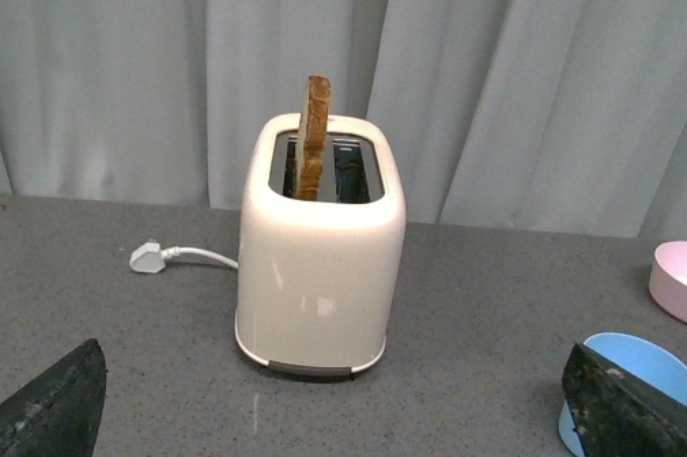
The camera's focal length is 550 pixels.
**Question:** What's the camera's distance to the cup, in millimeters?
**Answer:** 417

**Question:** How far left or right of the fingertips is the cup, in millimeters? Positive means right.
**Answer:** +266

